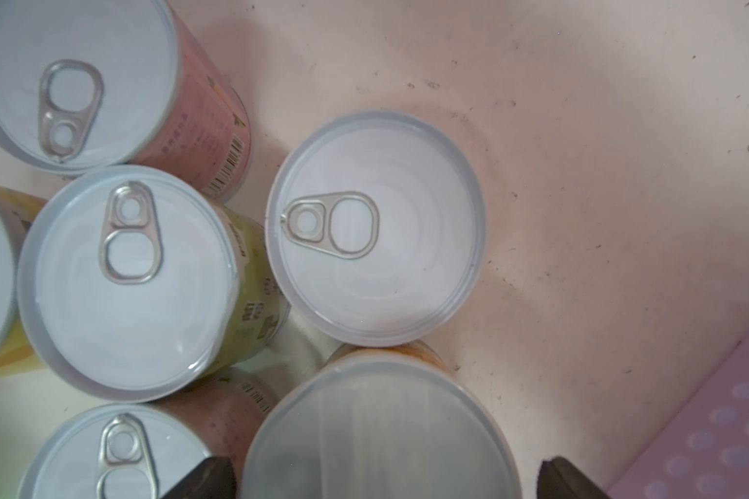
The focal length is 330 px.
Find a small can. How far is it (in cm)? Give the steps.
Location: (152, 301)
Edge pixels: (105, 168), (181, 387)
Size in the image = √((181 − 105)² + (387 − 168)²) = 232 px
Real size ≈ 7.5 cm
Distance = focal length × real size / size in the image = 330 × 7.5 / 232 = 10.7 cm
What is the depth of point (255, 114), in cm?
17.5
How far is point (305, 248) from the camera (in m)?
0.114
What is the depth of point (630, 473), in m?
0.163
